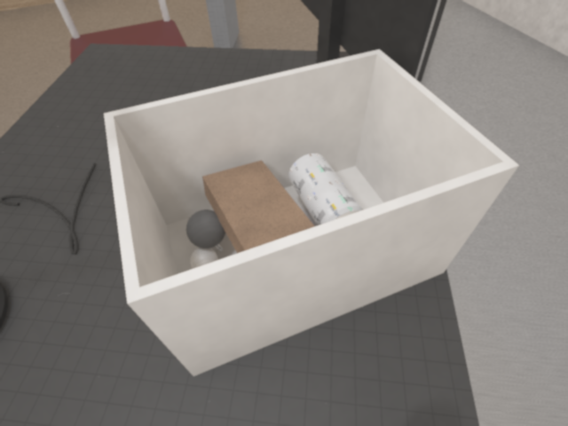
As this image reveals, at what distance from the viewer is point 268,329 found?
41.2 centimetres

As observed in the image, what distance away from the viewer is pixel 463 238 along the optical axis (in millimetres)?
437

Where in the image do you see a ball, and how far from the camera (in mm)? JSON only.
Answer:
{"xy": [202, 257], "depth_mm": 492}

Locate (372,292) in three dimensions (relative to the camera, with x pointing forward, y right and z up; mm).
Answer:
(457, 117, -105)

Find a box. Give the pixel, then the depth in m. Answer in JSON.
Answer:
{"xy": [253, 206], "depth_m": 0.458}

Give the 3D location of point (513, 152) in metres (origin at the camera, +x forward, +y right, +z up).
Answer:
(1.618, 1.079, 0.286)

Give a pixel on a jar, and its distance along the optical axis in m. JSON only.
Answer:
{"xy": [321, 189], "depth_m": 0.477}

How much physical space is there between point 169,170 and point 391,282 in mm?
347

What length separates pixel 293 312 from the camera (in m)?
0.40

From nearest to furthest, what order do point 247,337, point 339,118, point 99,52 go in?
point 247,337
point 339,118
point 99,52

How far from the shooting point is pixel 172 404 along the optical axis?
41.3 cm

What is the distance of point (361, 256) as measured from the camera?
1.181ft

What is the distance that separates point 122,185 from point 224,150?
0.650 feet

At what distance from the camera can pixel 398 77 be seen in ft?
1.50

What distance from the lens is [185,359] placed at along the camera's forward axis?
1.259ft

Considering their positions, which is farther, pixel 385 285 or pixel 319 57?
pixel 319 57

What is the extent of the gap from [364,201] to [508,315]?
87.5 centimetres

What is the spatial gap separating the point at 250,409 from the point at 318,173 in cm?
31.6

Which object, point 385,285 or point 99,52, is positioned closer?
point 385,285

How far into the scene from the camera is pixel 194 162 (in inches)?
19.87
